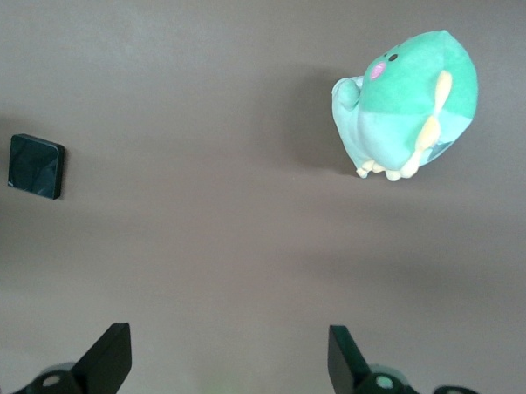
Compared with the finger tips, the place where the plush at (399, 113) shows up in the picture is higher.
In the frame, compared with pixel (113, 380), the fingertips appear higher.
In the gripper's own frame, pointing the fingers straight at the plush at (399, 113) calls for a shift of 14.3cm to the right and 13.1cm up.
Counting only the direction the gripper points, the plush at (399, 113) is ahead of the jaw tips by 15.7cm.
